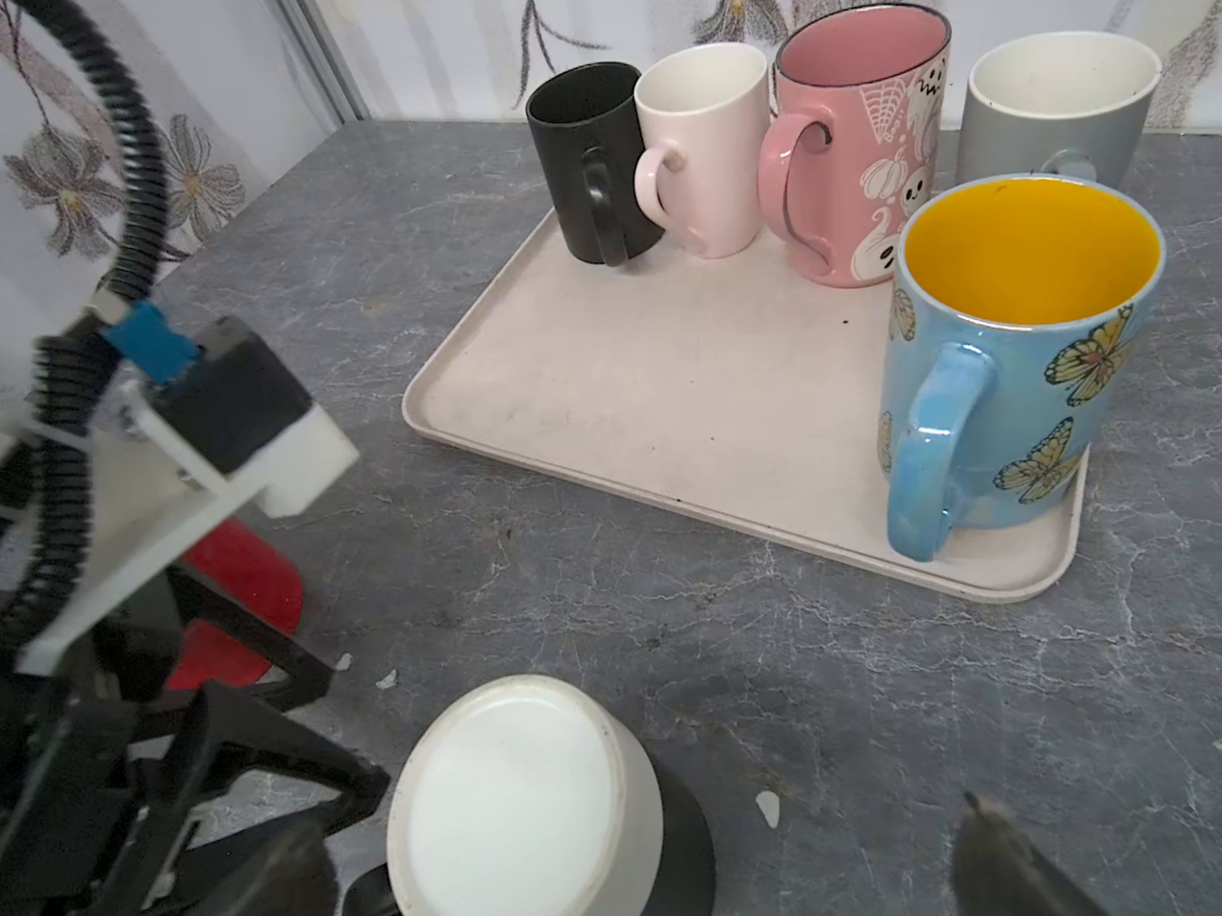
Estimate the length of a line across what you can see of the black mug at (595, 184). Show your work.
Actual size: about 13.9 cm
Endpoints: (578, 67), (608, 264)
Size in pixels = sqrt((608 - 578)^2 + (264 - 67)^2) = 199 px
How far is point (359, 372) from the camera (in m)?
0.476
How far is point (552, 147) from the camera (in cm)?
42.1
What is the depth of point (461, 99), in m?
0.727
